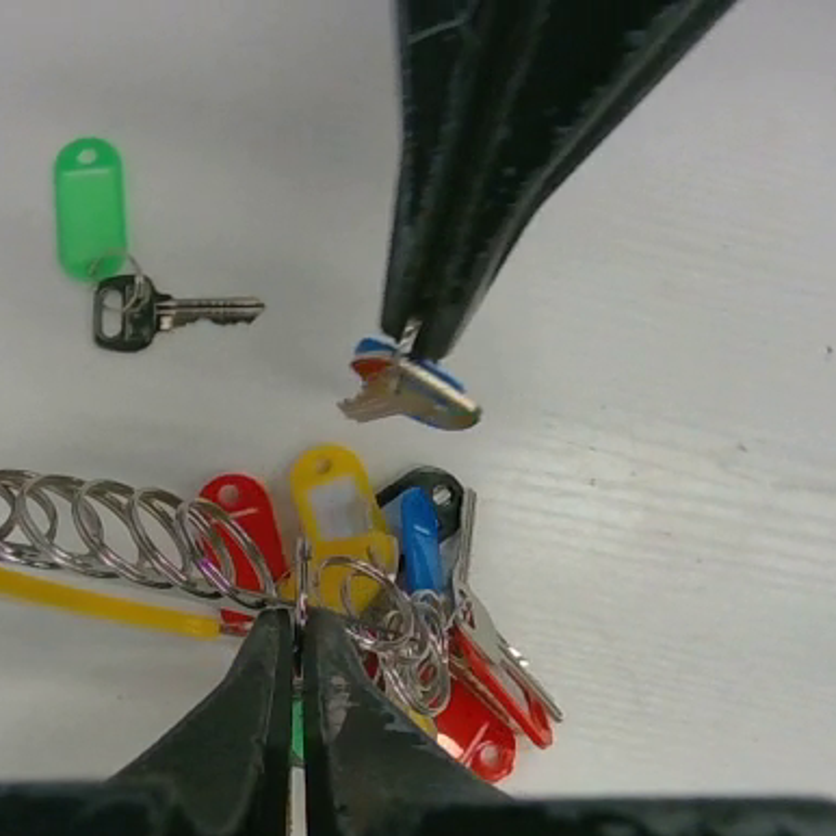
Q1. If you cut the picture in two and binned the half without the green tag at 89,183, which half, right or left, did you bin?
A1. Right

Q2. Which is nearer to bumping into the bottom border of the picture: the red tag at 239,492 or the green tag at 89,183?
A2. The red tag

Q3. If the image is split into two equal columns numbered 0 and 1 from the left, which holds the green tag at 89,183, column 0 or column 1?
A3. Column 0

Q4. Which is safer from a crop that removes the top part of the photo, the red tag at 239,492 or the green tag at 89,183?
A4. The red tag

